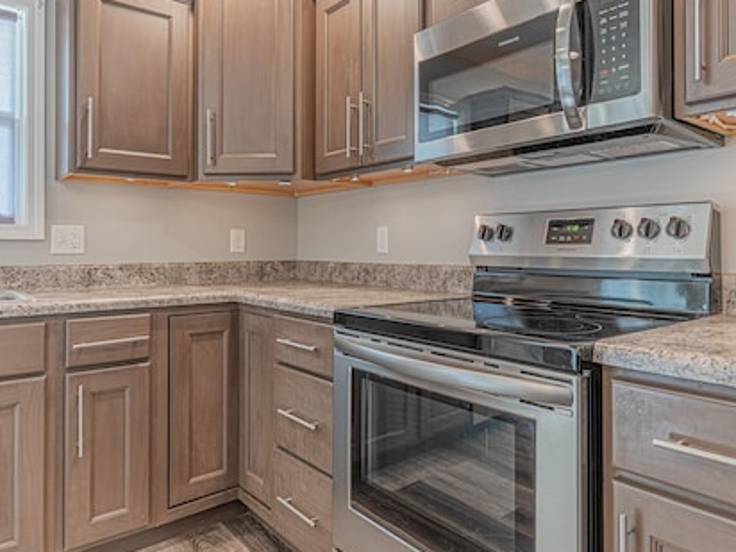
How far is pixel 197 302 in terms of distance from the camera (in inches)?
84.4

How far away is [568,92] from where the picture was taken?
127 centimetres

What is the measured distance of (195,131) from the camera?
2.43 meters

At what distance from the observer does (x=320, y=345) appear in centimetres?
177

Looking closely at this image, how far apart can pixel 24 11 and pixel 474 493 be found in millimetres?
2525

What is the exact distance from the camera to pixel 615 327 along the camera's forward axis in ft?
3.92

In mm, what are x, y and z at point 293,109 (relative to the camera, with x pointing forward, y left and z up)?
(2301, 306, 698)

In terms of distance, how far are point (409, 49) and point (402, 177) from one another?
1.91ft

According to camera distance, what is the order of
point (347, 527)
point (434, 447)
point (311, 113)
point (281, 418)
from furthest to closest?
point (311, 113) → point (281, 418) → point (347, 527) → point (434, 447)

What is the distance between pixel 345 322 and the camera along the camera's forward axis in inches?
63.0

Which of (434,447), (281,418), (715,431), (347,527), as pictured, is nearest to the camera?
(715,431)

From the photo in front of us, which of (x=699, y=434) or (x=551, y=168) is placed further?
(x=551, y=168)

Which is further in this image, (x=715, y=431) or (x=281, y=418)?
(x=281, y=418)

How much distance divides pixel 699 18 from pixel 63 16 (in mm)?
2290

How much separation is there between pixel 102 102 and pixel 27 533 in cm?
154

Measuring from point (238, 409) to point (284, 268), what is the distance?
917 mm

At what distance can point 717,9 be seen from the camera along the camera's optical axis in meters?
1.11

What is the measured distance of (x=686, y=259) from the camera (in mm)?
1370

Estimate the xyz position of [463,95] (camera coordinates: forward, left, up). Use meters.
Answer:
(1.61, -0.29, 0.54)

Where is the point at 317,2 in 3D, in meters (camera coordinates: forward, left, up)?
(2.29, 0.21, 1.16)

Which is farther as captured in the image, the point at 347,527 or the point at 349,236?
the point at 349,236

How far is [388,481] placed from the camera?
149 centimetres

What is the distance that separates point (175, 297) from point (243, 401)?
480 mm
